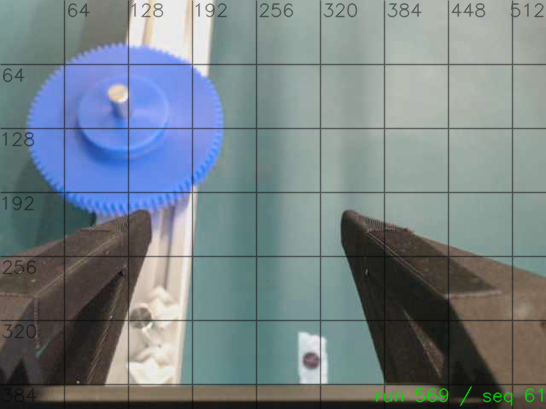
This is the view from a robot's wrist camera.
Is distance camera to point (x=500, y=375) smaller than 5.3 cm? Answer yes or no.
No.
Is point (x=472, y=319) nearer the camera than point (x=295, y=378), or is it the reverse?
The closer one is point (x=472, y=319).
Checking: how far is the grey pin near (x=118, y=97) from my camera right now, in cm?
Roughly 31.5 cm.
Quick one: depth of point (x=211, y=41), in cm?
Roughly 43.8 cm.
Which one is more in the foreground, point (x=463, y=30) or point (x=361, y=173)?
Looks like point (x=361, y=173).
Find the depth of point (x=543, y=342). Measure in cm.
Depth: 9.0 cm.
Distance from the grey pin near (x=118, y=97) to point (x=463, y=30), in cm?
Roughly 31.2 cm.
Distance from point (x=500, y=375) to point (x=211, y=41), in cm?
Looks like 39.4 cm.
